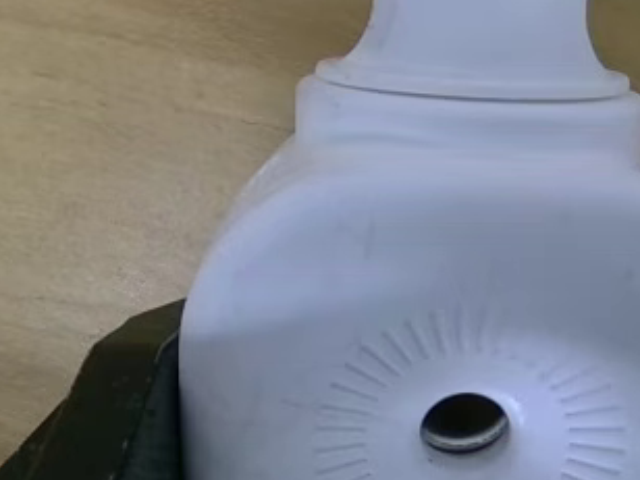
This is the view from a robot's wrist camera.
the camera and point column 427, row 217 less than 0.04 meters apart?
nope
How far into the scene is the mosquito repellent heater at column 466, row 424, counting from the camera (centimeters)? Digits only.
8.1
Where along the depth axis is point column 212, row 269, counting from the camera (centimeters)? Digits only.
7.7
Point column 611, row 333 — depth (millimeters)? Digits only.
73
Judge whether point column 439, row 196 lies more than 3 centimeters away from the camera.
yep
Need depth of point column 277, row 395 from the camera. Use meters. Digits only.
0.076
